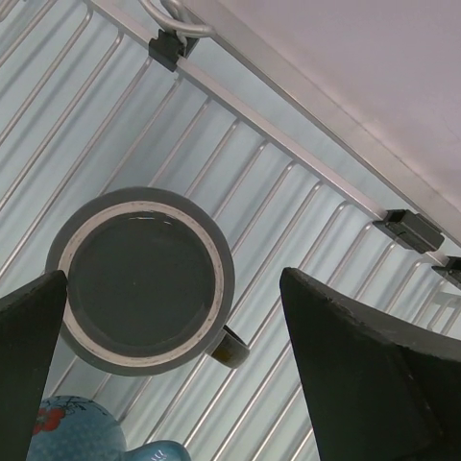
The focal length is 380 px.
In this image, how far are the gripper's fingertips from the dark grey mug?
a) 1.9 centimeters
b) 0.9 centimeters
c) 7.9 centimeters
d) 3.9 centimeters
a
How far forward of the tool tip is the dish rack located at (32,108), along the tool axis?
a) 3.5 centimeters
b) 5.8 centimeters
c) 9.8 centimeters
d) 16.6 centimeters
d
lateral delta fingertips to the dish rack
a) right by 10.5 centimeters
b) left by 10.5 centimeters
b
In the left-right direction, how far is the light blue cup from the fingers?
a) left by 5.7 centimeters
b) right by 5.7 centimeters
a
